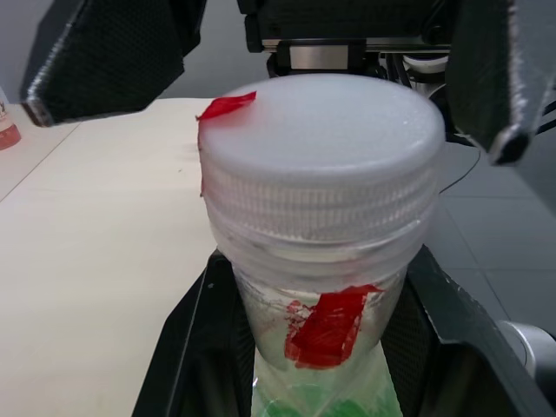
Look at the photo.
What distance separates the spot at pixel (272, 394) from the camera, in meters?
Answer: 0.08 m
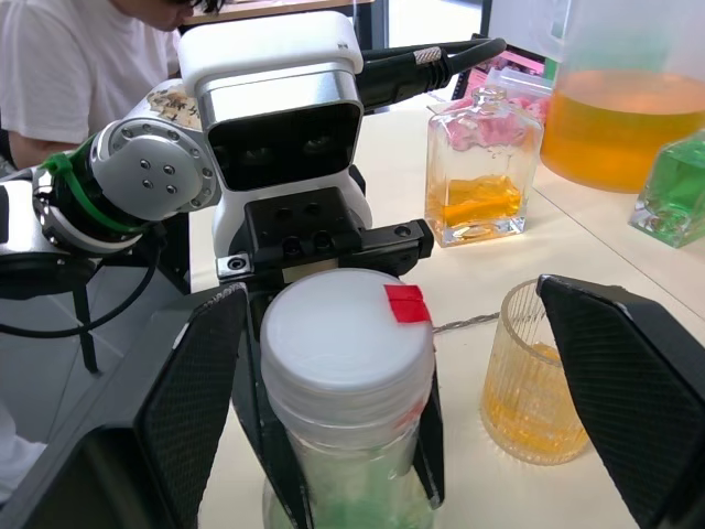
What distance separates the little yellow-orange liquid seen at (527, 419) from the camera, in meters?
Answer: 0.25 m
